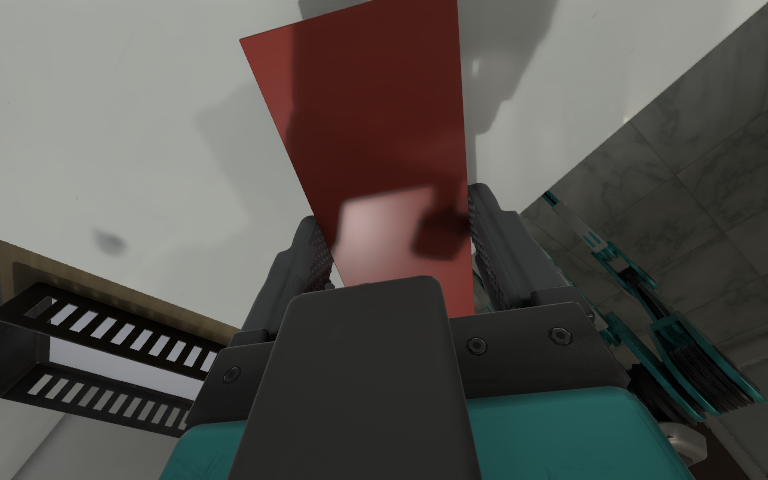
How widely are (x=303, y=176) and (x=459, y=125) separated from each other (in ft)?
0.24

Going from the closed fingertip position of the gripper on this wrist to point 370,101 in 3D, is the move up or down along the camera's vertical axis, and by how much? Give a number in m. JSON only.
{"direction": "up", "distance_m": 0.045}

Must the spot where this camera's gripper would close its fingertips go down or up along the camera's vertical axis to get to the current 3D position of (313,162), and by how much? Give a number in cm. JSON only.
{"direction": "up", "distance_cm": 2.5}

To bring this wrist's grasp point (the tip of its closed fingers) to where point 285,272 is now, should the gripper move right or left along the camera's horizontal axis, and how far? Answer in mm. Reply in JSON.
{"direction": "left", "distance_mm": 46}

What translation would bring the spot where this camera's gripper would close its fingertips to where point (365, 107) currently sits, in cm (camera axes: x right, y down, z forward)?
(-1.3, -4.3, -4.2)

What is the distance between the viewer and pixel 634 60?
16.0 centimetres

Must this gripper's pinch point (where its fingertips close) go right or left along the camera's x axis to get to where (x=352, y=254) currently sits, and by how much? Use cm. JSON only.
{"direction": "left", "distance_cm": 2.3}

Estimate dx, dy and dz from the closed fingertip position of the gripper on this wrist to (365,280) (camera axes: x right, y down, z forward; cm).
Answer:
(-1.7, 3.4, 1.5)

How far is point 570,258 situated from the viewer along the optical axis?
119.5cm

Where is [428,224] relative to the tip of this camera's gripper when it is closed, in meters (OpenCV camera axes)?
(0.017, 0.002, -0.009)

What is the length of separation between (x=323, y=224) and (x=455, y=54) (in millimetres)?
94

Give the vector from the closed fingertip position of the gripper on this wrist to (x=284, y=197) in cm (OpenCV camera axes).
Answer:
(-7.9, -2.1, 5.5)

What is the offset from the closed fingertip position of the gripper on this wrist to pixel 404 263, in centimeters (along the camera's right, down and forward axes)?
(0.6, 2.3, 0.7)

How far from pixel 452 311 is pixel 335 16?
165 millimetres

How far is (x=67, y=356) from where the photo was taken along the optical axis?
50.3 cm

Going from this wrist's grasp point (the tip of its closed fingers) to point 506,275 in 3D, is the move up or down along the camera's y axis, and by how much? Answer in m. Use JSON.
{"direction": "down", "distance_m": 0.021}

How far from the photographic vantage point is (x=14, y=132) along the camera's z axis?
0.610ft

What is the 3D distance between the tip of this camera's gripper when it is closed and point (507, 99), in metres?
0.10

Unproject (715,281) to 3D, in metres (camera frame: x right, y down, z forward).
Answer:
(1.454, 0.182, 1.267)

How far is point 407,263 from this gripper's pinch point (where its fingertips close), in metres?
0.03
